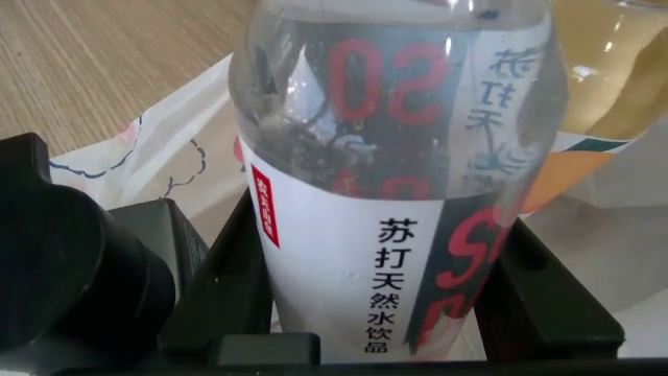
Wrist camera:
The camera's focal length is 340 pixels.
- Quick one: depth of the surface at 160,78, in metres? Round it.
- 0.24m
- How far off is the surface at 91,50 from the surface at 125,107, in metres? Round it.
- 0.07m
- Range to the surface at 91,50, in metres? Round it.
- 0.25m
